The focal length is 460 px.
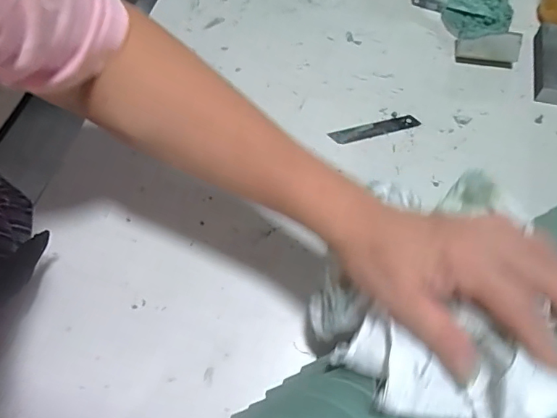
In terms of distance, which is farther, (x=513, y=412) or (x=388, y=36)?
(x=388, y=36)

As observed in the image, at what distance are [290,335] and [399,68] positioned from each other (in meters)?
0.33

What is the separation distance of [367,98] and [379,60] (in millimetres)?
57

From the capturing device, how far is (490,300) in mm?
248

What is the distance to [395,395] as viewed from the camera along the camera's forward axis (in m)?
0.25

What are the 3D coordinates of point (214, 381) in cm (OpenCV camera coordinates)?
(-5.2, 14.7, 39.8)

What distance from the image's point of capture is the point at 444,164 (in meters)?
0.48

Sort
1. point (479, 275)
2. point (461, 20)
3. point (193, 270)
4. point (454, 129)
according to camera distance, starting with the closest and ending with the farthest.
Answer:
point (479, 275) → point (193, 270) → point (454, 129) → point (461, 20)

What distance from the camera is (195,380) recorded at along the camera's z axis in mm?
398

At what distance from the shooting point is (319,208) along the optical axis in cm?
28.4

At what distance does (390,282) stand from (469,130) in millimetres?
309

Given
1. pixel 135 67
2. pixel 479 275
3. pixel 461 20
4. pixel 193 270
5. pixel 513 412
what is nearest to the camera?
pixel 513 412

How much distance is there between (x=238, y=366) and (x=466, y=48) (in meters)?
0.42

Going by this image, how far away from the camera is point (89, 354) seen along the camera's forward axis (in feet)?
1.34

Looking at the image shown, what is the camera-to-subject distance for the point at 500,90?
511 mm

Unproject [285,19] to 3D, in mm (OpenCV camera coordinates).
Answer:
(12, -234, 579)

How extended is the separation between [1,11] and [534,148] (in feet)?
1.56

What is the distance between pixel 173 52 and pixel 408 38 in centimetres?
34.7

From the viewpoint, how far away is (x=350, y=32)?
0.56 meters

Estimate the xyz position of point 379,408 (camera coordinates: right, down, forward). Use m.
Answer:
(0.057, 0.112, 0.252)

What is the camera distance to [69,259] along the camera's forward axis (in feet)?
1.48

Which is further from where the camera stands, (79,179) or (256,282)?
(79,179)
